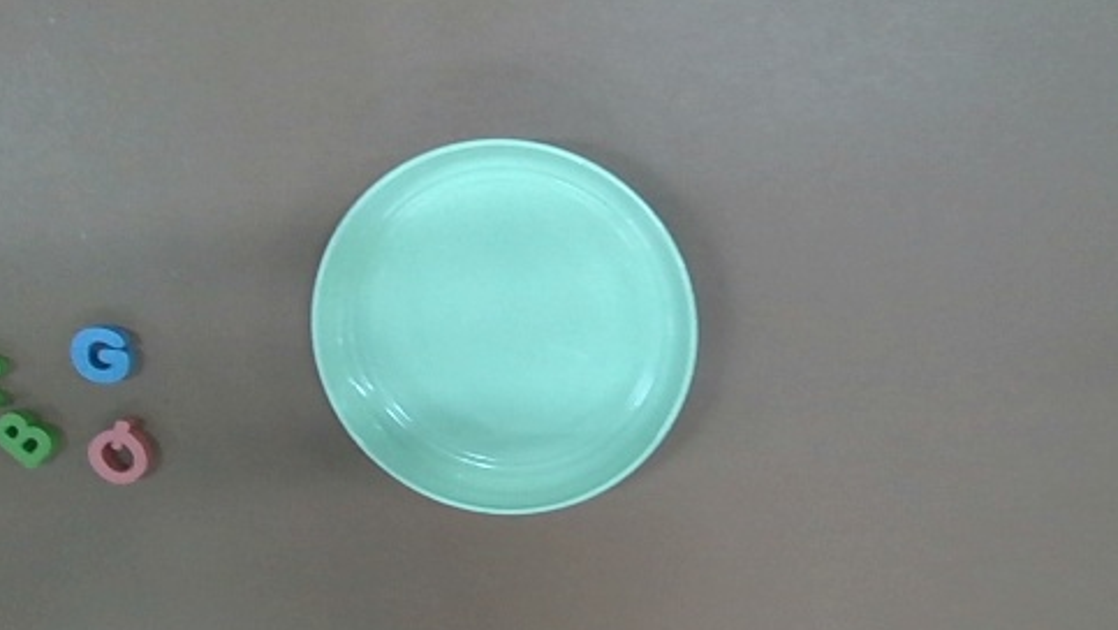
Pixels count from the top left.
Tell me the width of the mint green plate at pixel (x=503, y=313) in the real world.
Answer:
19.7cm
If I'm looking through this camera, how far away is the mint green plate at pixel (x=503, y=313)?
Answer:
48.3cm
